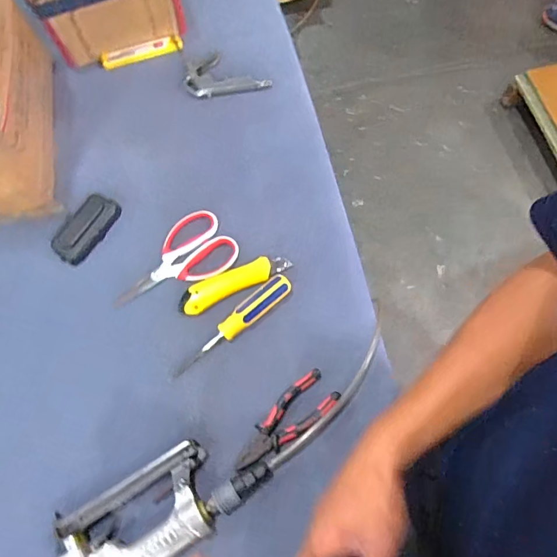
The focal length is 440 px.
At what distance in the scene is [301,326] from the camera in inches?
23.21

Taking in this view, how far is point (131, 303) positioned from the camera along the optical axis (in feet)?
2.018

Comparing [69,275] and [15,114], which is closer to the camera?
[15,114]

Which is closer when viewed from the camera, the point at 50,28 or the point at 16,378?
the point at 16,378

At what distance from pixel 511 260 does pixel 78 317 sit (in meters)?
1.264

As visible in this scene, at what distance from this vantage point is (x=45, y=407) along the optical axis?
0.576 meters

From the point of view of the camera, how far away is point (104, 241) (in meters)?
0.636

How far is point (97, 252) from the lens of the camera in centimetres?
63.0

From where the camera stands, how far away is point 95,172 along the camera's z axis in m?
0.652

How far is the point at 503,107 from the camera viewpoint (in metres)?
1.563

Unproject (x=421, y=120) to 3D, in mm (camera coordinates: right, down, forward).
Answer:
(527, -583, 1614)

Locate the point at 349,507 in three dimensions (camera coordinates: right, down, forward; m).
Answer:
(0.056, 0.178, 0.341)

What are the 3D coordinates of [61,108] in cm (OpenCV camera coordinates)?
(-34.3, -26.9, 69.1)

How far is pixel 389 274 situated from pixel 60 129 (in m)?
1.036

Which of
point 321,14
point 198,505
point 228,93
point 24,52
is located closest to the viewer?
point 198,505

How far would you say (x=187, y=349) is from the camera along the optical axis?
0.587m

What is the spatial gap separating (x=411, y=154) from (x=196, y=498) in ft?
4.557

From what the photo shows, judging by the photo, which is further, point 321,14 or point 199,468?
point 321,14

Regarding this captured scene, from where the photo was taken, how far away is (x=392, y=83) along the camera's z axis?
1.640m

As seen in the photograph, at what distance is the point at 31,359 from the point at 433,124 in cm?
151.8

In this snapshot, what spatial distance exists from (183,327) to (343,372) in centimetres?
22.3

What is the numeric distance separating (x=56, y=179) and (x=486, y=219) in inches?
50.90

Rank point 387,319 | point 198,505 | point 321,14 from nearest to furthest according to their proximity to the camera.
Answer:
point 198,505 < point 387,319 < point 321,14
